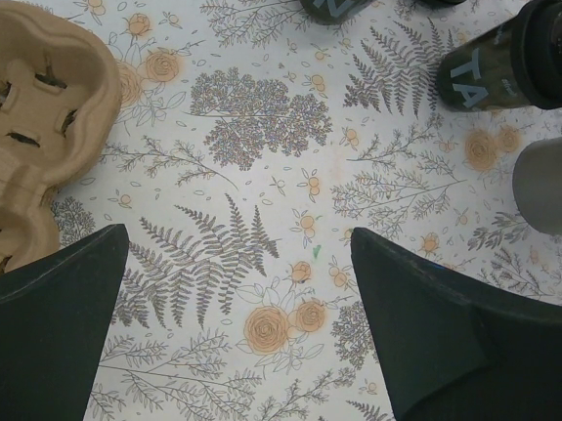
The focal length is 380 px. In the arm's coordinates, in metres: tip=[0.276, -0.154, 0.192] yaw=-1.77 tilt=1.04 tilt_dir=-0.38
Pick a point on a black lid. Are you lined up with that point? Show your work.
Black lid: at (537, 37)
Where the gripper would land if lowered vertically: (179, 240)
Gap right in the image ≈ 0.248 m
Gap up in the image ≈ 0.151 m
Image right, in the arm's axes = (cos(yaw), sin(yaw)) = (cos(-1.77), sin(-1.77)) = (-0.198, -0.980)
Image up, in the arm's axes = (-sin(yaw), cos(yaw)) = (0.980, -0.198)
Move = gap right · image right + gap up · image up = 0.248 · (-0.198, -0.980) + 0.151 · (0.980, -0.198) = (0.099, -0.273) m
Target = tip + move = (0.276, -0.154) + (0.099, -0.273) = (0.375, -0.427) m
Distance to move = √(0.099² + (-0.273)²) = 0.290 m
Lined up (within 0.02 m)? 0.290 ≥ 0.02, so no
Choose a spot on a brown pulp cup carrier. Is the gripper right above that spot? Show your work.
Brown pulp cup carrier: at (28, 91)
Where the gripper would land if lowered vertically: (179, 240)
Gap right in the image ≈ -0.113 m
Gap up in the image ≈ 0.103 m
Image right, in the arm's axes = (cos(yaw), sin(yaw)) = (cos(-1.77), sin(-1.77)) = (-0.198, -0.980)
Image up, in the arm's axes = (-sin(yaw), cos(yaw)) = (0.980, -0.198)
Move = gap right · image right + gap up · image up = -0.113 · (-0.198, -0.980) + 0.103 · (0.980, -0.198) = (0.123, 0.090) m
Target = tip + move = (0.276, -0.154) + (0.123, 0.090) = (0.399, -0.064) m
Distance to move = √(0.123² + 0.090²) = 0.152 m
Lined up (within 0.02 m)? 0.152 ≥ 0.02, so no
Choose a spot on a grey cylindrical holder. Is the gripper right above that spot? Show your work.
Grey cylindrical holder: at (537, 179)
Where the gripper would land if lowered vertically: (179, 240)
Gap right in the image ≈ 0.357 m
Gap up in the image ≈ 0.063 m
Image right, in the arm's axes = (cos(yaw), sin(yaw)) = (cos(-1.77), sin(-1.77)) = (-0.198, -0.980)
Image up, in the arm's axes = (-sin(yaw), cos(yaw)) = (0.980, -0.198)
Move = gap right · image right + gap up · image up = 0.357 · (-0.198, -0.980) + 0.063 · (0.980, -0.198) = (-0.009, -0.362) m
Target = tip + move = (0.276, -0.154) + (-0.009, -0.362) = (0.267, -0.516) m
Distance to move = √((-0.009)² + (-0.362)²) = 0.362 m
Lined up (within 0.02 m)? 0.362 ≥ 0.02, so no
